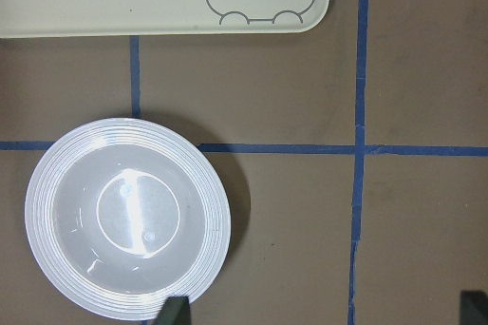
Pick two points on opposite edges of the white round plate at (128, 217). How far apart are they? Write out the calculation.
Physical size ~ 22.2 cm
Edges: (34, 255), (219, 180)
Size in pixels = sqrt((219 - 34)**2 + (255 - 180)**2) = 200 px
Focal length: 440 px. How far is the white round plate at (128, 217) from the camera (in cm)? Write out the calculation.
Distance from the camera = focal length * physical size / size in pixels = 440 * 22.2 / 200 = 48.8 cm
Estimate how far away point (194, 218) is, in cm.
48.5
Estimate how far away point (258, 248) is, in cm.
50.2
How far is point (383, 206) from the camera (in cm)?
48.8
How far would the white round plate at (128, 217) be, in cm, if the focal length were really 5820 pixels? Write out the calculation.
Distance from the camera = focal length * physical size / size in pixels = 5820 * 22.2 / 200 = 646.0 cm
